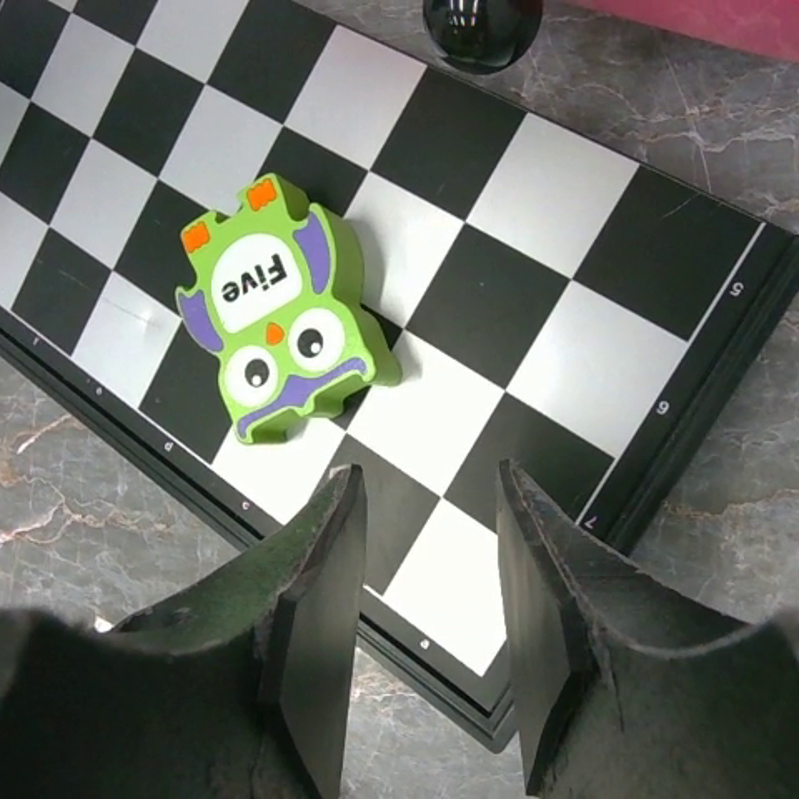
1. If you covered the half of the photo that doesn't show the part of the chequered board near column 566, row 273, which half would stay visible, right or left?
right
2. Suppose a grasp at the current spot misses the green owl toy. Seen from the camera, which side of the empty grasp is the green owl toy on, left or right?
left
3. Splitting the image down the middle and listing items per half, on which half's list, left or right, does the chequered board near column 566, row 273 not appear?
left
